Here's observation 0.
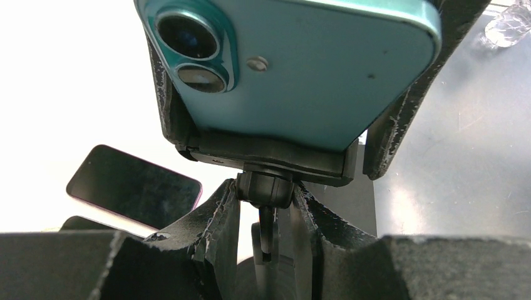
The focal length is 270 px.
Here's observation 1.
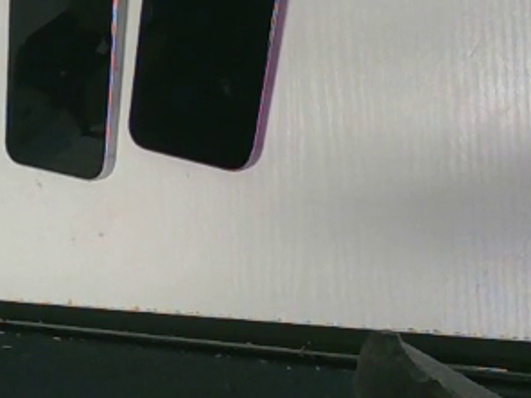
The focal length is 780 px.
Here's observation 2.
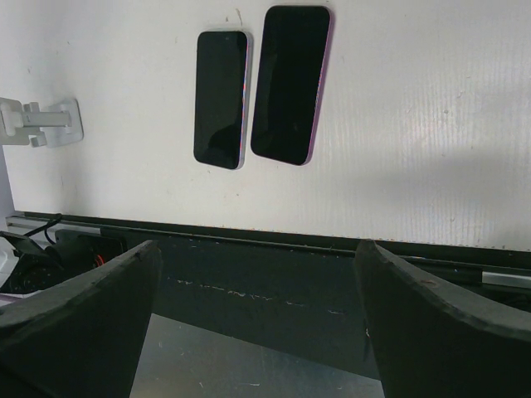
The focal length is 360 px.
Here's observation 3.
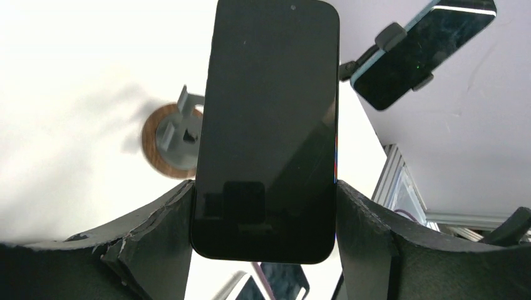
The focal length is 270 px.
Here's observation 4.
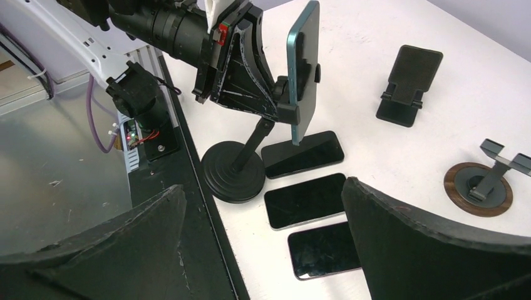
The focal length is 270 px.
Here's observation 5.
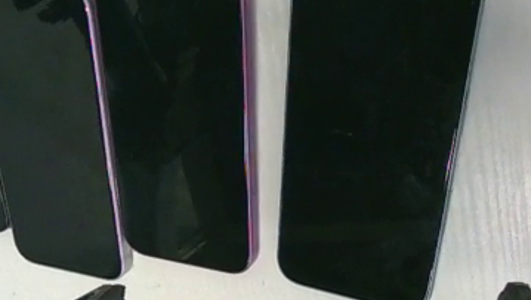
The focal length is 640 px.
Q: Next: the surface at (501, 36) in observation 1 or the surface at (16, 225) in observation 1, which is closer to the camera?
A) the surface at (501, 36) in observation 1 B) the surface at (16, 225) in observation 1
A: A
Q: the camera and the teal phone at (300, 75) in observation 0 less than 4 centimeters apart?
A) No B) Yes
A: A
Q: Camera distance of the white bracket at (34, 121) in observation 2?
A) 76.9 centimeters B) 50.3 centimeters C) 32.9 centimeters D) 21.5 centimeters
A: B
